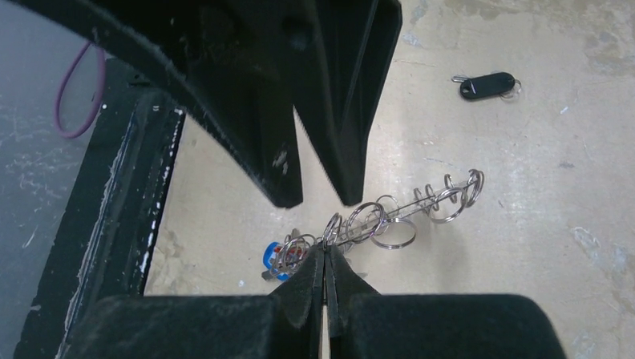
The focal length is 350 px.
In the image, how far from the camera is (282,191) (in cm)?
15.2

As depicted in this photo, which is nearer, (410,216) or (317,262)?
(317,262)

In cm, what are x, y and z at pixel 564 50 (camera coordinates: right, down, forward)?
(23.1, -12.1, 31.5)

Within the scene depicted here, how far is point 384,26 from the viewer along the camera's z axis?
0.132 metres

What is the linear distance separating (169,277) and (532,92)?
37.3 centimetres

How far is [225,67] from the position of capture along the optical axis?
12.4cm

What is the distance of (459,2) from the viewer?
0.364 metres

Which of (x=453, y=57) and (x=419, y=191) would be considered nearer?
(x=419, y=191)

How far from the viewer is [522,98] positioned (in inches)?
12.10

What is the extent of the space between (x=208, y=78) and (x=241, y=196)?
231mm

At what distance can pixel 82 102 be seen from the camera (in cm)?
43.3

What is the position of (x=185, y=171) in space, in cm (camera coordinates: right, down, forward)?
(-13.7, -0.8, 36.6)

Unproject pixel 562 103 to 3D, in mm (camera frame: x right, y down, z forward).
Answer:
(216, -67, 297)

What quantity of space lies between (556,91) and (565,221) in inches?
4.75

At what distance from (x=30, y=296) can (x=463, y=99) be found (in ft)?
1.500

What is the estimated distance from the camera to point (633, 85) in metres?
0.288

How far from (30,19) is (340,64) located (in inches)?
24.73

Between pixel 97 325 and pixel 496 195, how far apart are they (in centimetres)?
30.0

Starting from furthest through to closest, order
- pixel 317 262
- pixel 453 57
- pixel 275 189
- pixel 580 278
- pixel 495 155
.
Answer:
pixel 453 57 > pixel 495 155 > pixel 580 278 > pixel 275 189 > pixel 317 262

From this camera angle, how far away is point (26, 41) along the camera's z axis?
51.0cm

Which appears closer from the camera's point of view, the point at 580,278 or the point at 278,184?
the point at 278,184

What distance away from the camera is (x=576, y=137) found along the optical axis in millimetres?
283

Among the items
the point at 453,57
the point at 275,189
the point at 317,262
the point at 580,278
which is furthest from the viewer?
the point at 453,57
